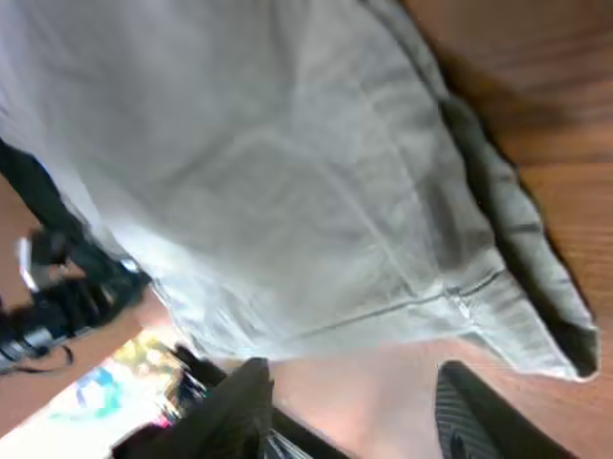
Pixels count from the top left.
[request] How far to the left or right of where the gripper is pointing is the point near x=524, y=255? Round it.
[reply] Just about 5 cm to the right.
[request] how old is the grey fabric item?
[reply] Can't tell its age from a photo.
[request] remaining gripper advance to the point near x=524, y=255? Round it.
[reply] About 4 cm, forward only.
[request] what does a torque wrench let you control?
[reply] It lets you control how tightly a bolt or nut is fastened.
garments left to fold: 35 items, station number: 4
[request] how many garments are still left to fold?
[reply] 35 items
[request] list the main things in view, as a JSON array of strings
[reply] ["grey fabric item", "brown wood-look surface", "black gripper fingers", "black mechanical device at left", "brightly coloured patch at lower left"]
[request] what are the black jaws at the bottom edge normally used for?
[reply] gripping and holding objects
